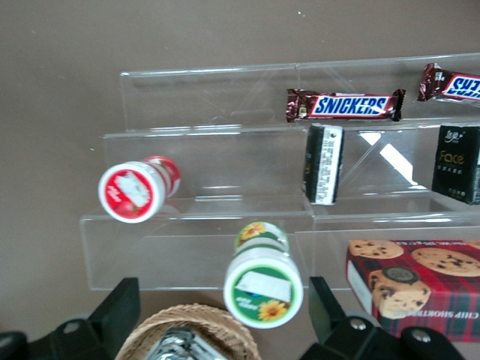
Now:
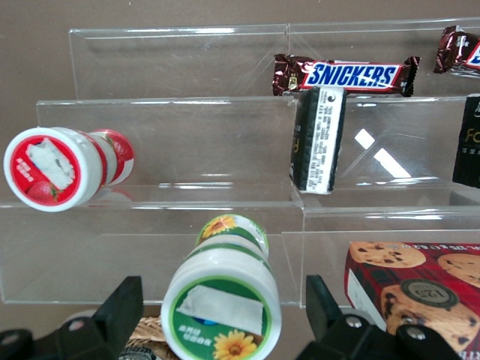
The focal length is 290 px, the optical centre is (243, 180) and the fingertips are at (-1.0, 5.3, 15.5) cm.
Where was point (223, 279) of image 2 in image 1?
[264, 267]
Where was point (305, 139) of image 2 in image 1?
[314, 165]
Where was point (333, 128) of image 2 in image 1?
[335, 156]
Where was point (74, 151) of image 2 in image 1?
[149, 179]
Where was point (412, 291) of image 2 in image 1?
[389, 273]
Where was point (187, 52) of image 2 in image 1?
[216, 87]
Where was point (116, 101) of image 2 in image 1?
[161, 130]
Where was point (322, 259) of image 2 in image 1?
[329, 252]
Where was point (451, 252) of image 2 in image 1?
[423, 247]
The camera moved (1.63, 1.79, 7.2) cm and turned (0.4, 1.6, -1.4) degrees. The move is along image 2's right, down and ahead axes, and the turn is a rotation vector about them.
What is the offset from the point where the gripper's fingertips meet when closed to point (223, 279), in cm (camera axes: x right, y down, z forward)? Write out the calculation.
Same point in image 1: (264, 267)
Lens distortion: small
Without the rotation = (264, 267) rotated by (-0.4, -1.6, 1.4) degrees = (254, 269)
Shift in x = 254 - 223 = 31 px
Pixels from centre = 254 - 243 = 11 px
Depth = (focal length · move right - pixels from centre · move ahead) / shift = (290 · 1.63 - 11 · 7.2) / 31 = (472.7 - 79.2) / 31 = 393.5 / 31 = 12.7 cm
Right of the camera = (x - centre x) · depth / focal length = (223 - 243) · 12.7 / 290 = -0.9 cm
Down from the camera = (y - centre y) · depth / focal length = (279 - 180) · 12.7 / 290 = 4.3 cm
Offset = (right, down, depth) - fingertips = (-0.9, 4.3, 12.7) - (-1.0, 5.3, 15.5) = (0.1, -1.0, -2.8) cm
Is that point where the fingertips would close? maybe
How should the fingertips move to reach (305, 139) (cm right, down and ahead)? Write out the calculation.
Same point in image 1: (314, 165)
Lens distortion: small
Without the rotation = (314, 165) rotated by (-0.4, -1.6, 1.4) degrees = (306, 169)
Shift in y = 169 - 139 = 30 px
Pixels from centre = 169 - 180 = -11 px
Depth = (focal length · move down - pixels from centre · move ahead) / shift = (290 · 1.79 - (-11) · 7.2) / 30 = (519.1 - (-79.2)) / 30 = 598.3 / 30 = 19.9 cm
Right of the camera = (x - centre x) · depth / focal length = (305 - 243) · 19.9 / 290 = 4.3 cm
Down from the camera = (y - centre y) · depth / focal length = (139 - 180) · 19.9 / 290 = -2.8 cm
Offset = (right, down, depth) - fingertips = (4.3, -2.8, 19.9) - (-1.0, 5.3, 15.5) = (5.3, -8.1, 4.4) cm
Is that point where the fingertips would close? no
